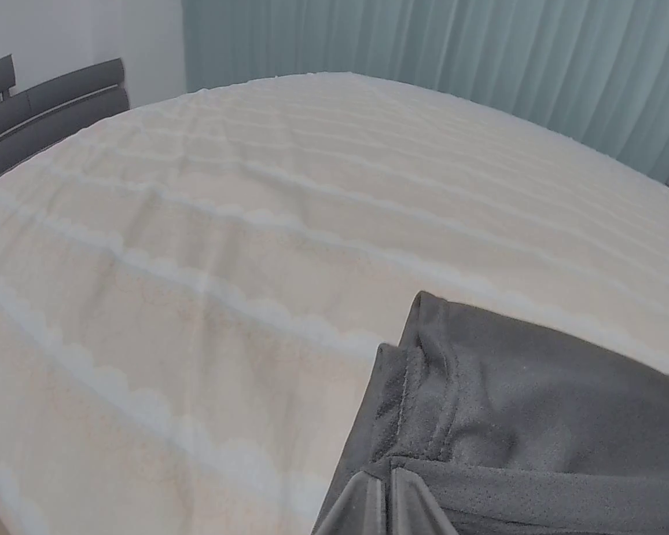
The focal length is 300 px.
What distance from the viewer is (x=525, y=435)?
9.9 cm

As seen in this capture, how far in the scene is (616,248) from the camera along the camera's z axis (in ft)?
0.852

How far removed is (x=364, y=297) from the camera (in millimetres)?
173

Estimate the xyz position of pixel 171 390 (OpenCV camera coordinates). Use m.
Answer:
(-0.076, 0.052, 0.123)

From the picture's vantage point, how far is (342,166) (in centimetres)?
32.1

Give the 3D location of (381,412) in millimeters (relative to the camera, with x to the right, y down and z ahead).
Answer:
(18, 59, 113)

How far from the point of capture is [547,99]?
111.2cm

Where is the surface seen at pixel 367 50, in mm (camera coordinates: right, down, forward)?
(125, -1094, 1371)

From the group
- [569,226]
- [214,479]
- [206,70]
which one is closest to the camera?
[214,479]

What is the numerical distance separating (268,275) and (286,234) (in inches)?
1.74

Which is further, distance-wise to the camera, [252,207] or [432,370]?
[252,207]

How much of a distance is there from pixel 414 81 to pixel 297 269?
154.5cm

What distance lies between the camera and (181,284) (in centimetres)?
17.5

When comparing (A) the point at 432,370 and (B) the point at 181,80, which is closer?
(A) the point at 432,370

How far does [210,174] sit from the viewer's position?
28.9cm

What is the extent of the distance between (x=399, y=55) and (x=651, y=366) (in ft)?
5.327

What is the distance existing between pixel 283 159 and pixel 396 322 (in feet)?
0.778

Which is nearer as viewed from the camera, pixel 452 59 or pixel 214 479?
pixel 214 479

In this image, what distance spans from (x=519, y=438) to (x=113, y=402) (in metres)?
0.183

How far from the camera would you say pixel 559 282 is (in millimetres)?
197

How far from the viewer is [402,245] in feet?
0.707

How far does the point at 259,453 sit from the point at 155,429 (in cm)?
4.8

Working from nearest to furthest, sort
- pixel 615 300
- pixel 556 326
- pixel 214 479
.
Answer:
pixel 214 479 → pixel 556 326 → pixel 615 300
